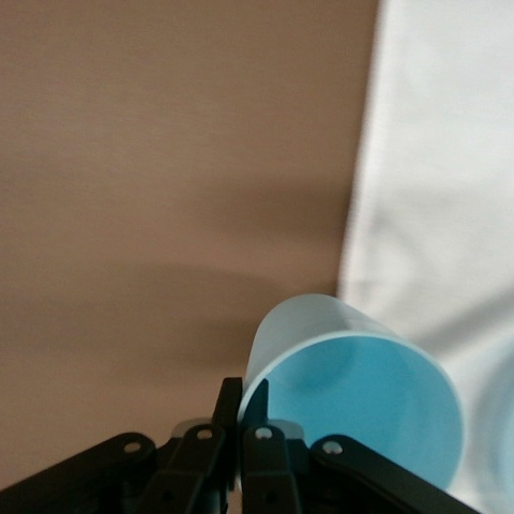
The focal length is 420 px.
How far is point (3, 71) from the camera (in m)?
0.216
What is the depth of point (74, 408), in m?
0.257
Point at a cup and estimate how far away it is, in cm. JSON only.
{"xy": [342, 374], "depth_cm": 21.3}
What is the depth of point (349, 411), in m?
0.198
